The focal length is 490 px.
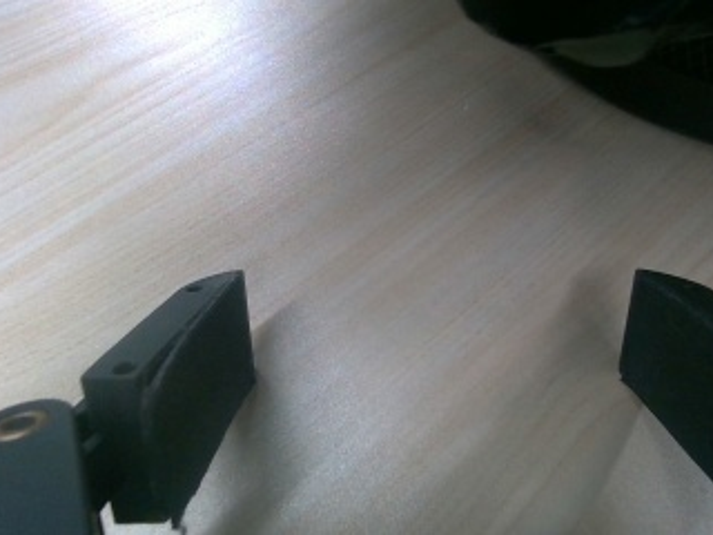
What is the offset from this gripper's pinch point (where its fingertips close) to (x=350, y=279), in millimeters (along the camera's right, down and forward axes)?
(-19, -5, 4)

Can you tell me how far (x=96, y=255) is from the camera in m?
0.123

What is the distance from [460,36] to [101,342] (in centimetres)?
13.9

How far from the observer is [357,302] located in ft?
0.374

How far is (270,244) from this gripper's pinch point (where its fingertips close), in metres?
0.042

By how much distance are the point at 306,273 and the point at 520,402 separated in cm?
5.7

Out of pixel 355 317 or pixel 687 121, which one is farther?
pixel 687 121

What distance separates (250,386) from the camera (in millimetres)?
105

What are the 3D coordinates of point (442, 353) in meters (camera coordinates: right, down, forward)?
(0.019, 0.019, 0.107)

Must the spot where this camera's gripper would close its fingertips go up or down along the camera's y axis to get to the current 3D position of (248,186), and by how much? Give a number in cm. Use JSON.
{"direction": "up", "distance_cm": 2.9}

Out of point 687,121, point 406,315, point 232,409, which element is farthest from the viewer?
point 687,121

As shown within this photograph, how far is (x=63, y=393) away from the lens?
4.22 inches

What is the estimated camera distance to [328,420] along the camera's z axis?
10.2cm

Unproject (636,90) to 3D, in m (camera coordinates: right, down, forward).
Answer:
(0.085, -0.054, 0.140)

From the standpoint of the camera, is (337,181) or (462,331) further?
(337,181)

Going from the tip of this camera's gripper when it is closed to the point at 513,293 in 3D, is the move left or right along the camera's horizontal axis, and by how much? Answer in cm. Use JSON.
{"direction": "right", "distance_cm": 2.0}

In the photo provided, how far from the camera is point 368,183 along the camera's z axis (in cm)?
13.1

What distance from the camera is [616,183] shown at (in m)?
0.127

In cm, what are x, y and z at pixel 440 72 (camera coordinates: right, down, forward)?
(2.6, -6.1, 15.1)

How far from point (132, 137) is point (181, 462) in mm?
104

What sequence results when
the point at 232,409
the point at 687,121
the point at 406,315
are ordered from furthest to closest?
1. the point at 687,121
2. the point at 406,315
3. the point at 232,409

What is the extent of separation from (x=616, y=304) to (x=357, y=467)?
0.070m

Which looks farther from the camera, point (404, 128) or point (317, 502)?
point (404, 128)

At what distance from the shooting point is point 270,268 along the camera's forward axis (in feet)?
0.392

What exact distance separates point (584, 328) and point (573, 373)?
0.012m

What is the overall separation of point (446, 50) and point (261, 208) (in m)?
0.082

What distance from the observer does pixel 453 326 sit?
0.110m
